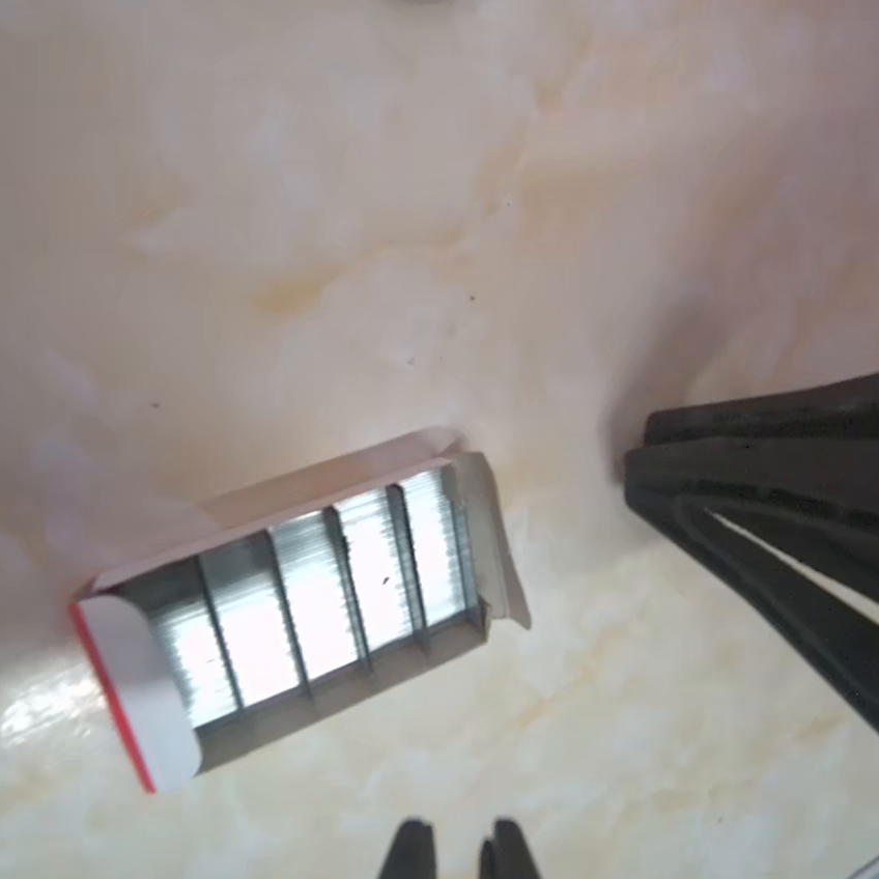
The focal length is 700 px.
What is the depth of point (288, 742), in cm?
14.7
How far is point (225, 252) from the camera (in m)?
0.12
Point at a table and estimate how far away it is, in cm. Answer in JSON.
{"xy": [561, 165], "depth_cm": 14.3}
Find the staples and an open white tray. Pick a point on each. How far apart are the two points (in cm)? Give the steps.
Staples: pixel (315, 597), depth: about 14.0 cm
Open white tray: pixel (491, 543), depth: about 15.4 cm
Difference across the image: about 3.7 cm
Depth difference = 15.4 - 14.0 = 1.4 cm
Total distance = sqrt(difference across the image^2 + depth difference^2) = sqrt(3.7^2 + 1.4^2) = 4.0 cm
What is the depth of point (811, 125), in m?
0.17
